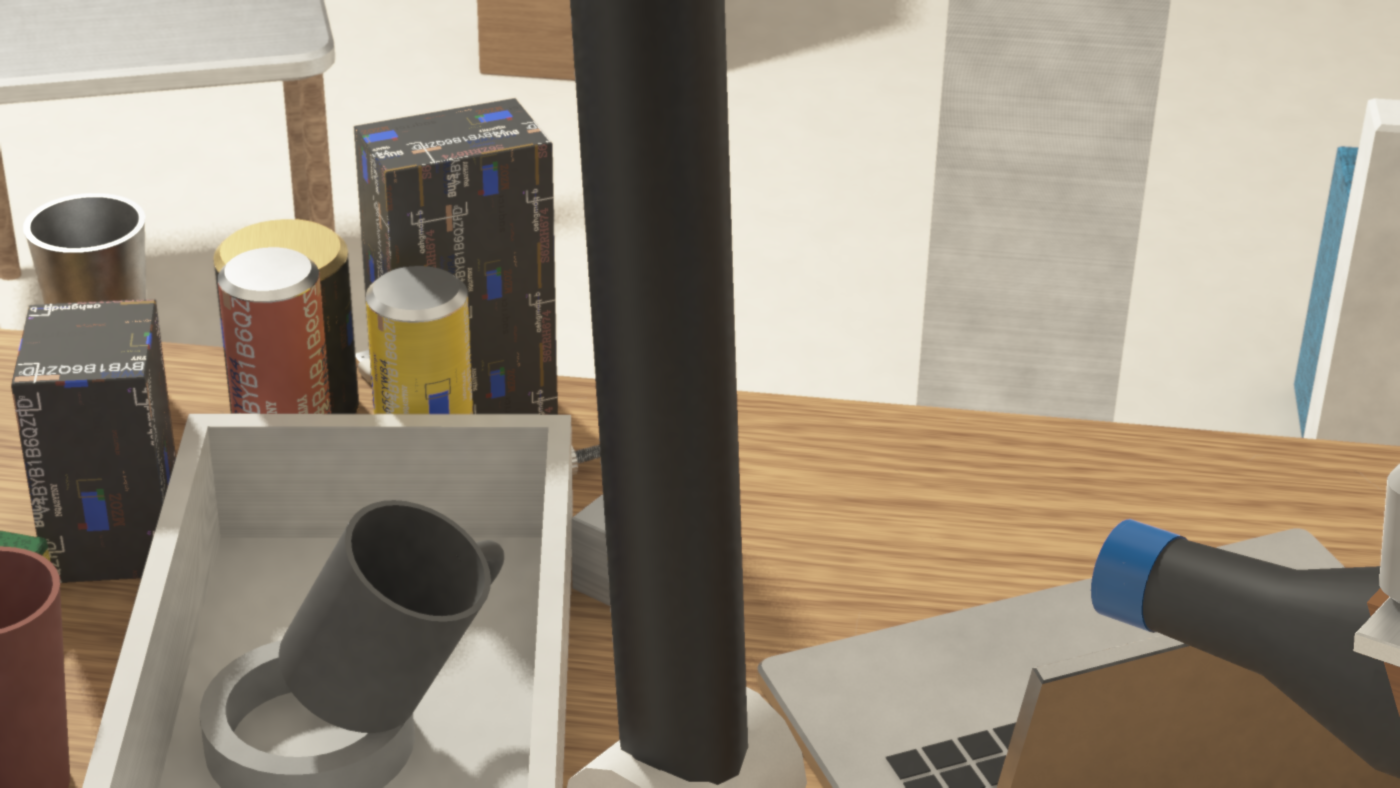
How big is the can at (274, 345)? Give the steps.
True size ≈ 8.9 cm
Opposite edges: (266, 248), (280, 413)
Size in pixels = √((280 - 266)² + (413 - 248)²) = 166 px
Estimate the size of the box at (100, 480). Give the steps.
True size ≈ 14.5 cm
Opposite edges: (78, 303), (113, 579)
Size in pixels = √((113 - 78)² + (579 - 303)²) = 278 px
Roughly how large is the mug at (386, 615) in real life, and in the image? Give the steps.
True size ≈ 10.9 cm
Opposite edges: (325, 721), (444, 515)
Size in pixels = √((444 - 325)² + (721 - 515)²) = 238 px
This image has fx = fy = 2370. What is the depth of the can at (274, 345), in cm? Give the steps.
Distance from the camera = focal length × true size / size in pixels = 2370 × 8.9 / 166 = 127.1 cm
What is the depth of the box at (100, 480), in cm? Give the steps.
Distance from the camera = focal length × true size / size in pixels = 2370 × 14.5 / 278 = 123.6 cm
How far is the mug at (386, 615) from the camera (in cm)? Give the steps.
Distance from the camera = focal length × true size / size in pixels = 2370 × 10.9 / 238 = 108.5 cm
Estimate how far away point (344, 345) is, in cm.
133.7
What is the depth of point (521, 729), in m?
1.148
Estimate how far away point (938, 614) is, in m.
1.233
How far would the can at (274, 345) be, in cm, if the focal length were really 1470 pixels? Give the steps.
Distance from the camera = focal length × true size / size in pixels = 1470 × 8.9 / 166 = 78.8 cm
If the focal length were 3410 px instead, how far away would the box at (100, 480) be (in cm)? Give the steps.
Distance from the camera = focal length × true size / size in pixels = 3410 × 14.5 / 278 = 177.9 cm
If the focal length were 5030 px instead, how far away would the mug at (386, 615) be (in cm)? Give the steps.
Distance from the camera = focal length × true size / size in pixels = 5030 × 10.9 / 238 = 230.4 cm
